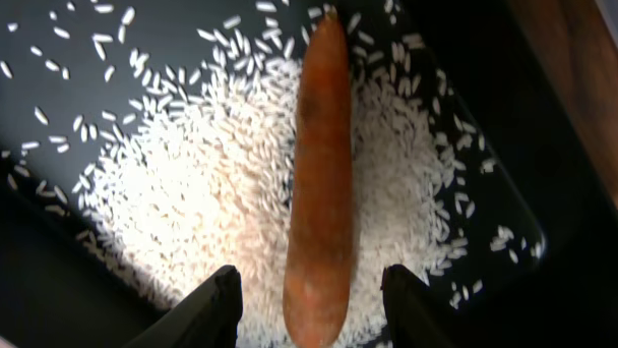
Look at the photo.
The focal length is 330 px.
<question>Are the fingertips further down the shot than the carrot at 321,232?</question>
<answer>yes</answer>
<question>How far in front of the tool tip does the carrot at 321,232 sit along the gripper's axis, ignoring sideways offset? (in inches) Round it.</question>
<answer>1 in</answer>
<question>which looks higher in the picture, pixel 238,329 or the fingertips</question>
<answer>the fingertips</answer>
